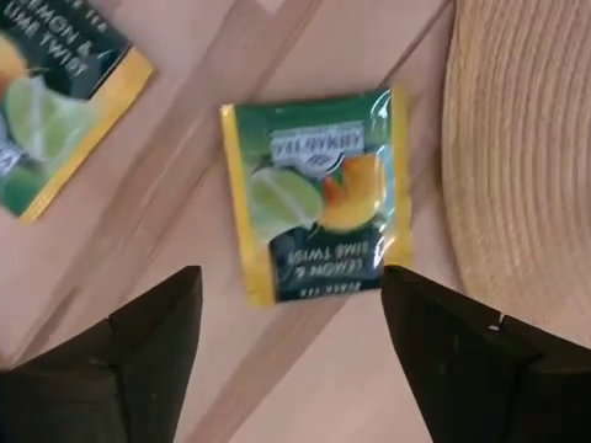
Input: the depth at the point at (352,69)?
Output: I'd say 143 mm.
Input: How far is it from the point at (352,211) over to the point at (85,224)?
Output: approx 100 mm
Input: Let me know how far beyond the point at (190,339) the point at (85,224) sits along the viewing direction.
Output: It's 53 mm farther away.
Input: I'd like the distance from the camera to the point at (299,297).
Output: Somewhere near 158 mm.
